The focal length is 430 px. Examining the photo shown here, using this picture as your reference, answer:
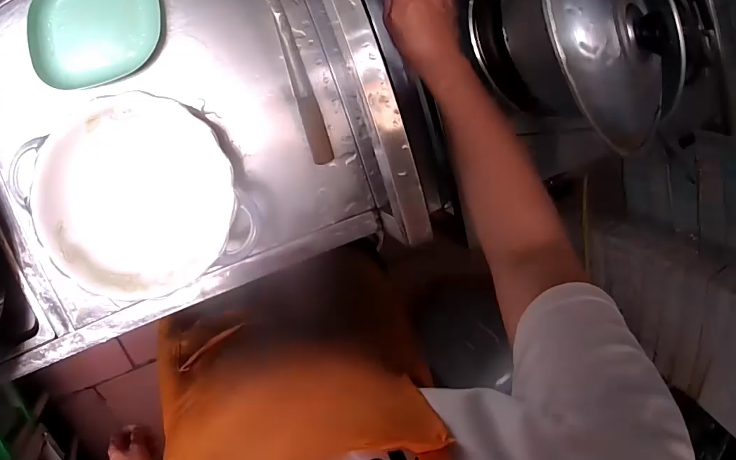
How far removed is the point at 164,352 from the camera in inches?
21.43

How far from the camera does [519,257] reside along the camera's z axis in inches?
13.62

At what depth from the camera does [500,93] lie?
1.704 feet

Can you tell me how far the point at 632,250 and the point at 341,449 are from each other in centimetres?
117.4

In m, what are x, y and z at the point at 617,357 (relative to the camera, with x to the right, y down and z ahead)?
(0.151, 0.068, 0.217)

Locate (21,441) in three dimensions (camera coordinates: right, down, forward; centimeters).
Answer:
(-99.1, 59.1, 83.8)

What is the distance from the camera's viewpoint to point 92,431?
3.695 feet

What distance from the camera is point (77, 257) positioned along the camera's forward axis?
1.169 feet

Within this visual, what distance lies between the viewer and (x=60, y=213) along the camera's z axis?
345 mm

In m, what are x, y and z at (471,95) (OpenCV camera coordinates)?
(0.097, -0.125, 0.380)

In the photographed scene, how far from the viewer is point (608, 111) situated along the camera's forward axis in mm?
332

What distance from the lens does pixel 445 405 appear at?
0.882ft

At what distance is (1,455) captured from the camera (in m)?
0.75
